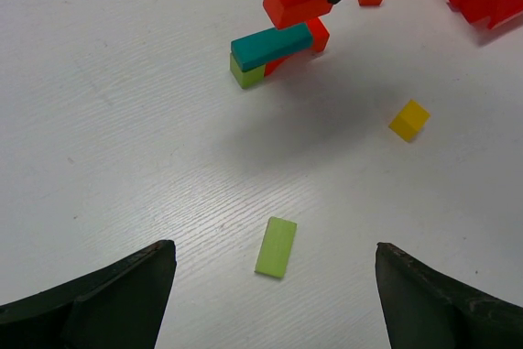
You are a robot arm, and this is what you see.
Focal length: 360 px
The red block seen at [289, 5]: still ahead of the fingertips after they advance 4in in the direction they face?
Yes.
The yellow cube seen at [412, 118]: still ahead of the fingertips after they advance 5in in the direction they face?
Yes.
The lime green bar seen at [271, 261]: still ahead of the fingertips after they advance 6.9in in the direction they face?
No.
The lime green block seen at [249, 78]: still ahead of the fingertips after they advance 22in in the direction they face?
No.
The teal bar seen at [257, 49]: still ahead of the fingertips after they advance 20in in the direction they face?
No.
